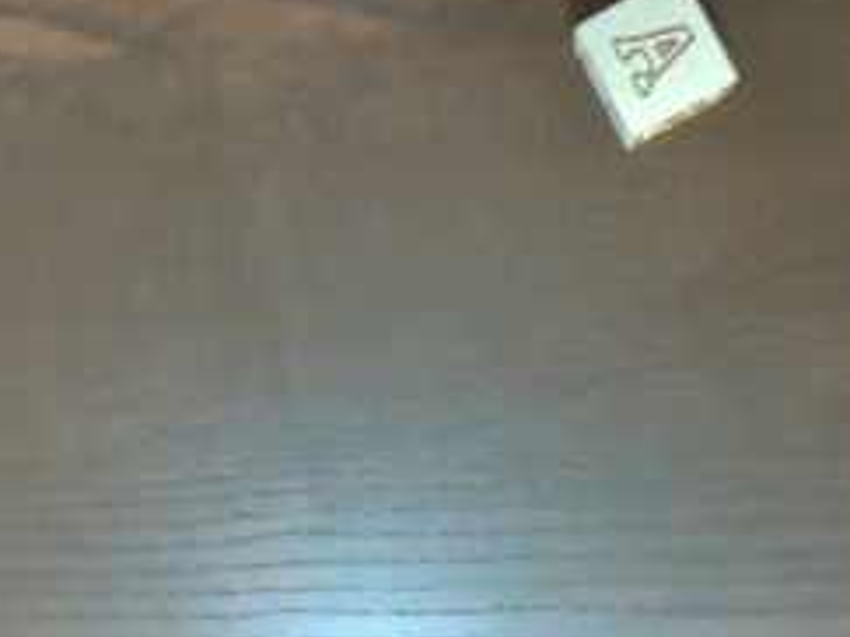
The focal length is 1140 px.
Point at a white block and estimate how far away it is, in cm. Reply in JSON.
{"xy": [648, 47], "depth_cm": 27.4}
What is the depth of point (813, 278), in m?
0.31
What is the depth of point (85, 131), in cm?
30.4
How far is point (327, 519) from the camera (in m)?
0.31
